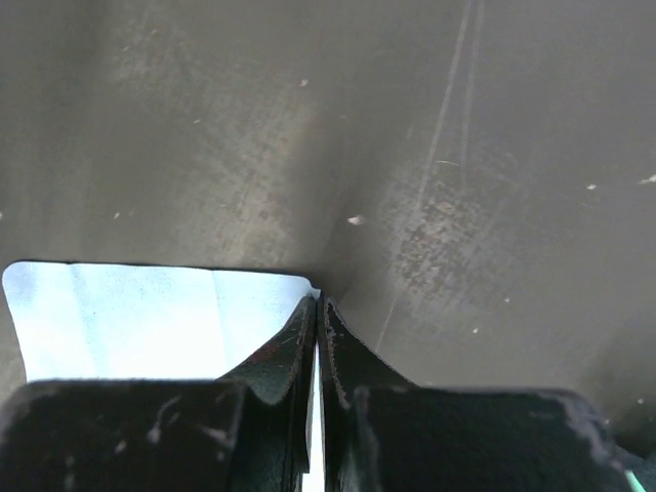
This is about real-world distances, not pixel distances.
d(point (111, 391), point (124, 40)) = 13 centimetres.
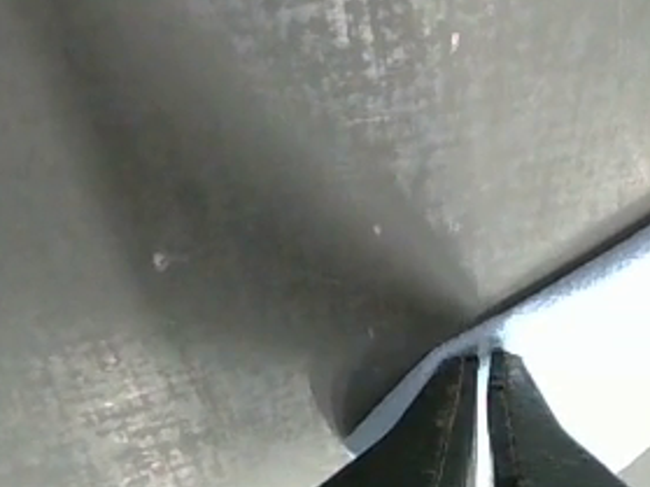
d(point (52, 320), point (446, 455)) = 5 centimetres.
